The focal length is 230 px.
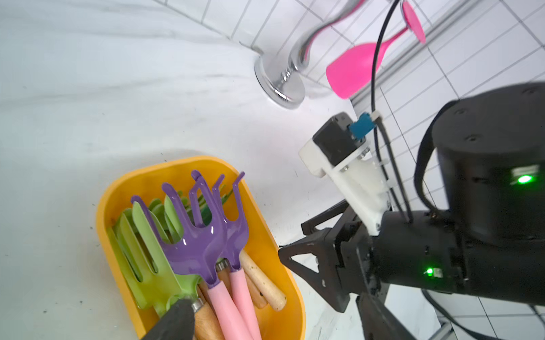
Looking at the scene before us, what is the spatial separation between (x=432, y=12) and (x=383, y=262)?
2.519 feet

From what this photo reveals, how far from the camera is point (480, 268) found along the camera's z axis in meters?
0.140

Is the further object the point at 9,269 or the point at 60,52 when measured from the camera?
the point at 60,52

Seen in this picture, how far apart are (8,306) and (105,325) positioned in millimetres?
75

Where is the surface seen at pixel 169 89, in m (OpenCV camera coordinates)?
(-0.171, -0.125, 0.376)

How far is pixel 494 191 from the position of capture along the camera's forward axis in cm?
11.3

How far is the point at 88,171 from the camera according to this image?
257 mm

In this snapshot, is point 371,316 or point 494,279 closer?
point 371,316

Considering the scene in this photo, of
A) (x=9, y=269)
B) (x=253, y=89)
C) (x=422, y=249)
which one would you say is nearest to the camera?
(x=422, y=249)

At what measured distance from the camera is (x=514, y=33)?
1.846 ft

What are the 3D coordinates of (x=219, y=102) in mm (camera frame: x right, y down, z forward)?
(-102, -120, 434)

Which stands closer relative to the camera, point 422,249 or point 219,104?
point 422,249

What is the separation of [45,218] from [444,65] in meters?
0.900

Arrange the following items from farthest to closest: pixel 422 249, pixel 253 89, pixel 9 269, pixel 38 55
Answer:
pixel 253 89 → pixel 38 55 → pixel 9 269 → pixel 422 249

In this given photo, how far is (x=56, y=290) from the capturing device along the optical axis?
0.202 m

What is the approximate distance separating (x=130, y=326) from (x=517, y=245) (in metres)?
0.315

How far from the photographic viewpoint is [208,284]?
22.6 cm

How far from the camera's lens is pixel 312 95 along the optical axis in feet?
2.273

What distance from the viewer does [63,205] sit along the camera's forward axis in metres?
0.231

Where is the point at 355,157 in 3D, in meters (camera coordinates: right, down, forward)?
(0.063, -0.009, 0.175)

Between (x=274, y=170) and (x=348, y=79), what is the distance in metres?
0.243

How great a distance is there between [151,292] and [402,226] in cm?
22.4

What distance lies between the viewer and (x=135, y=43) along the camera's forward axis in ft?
1.223
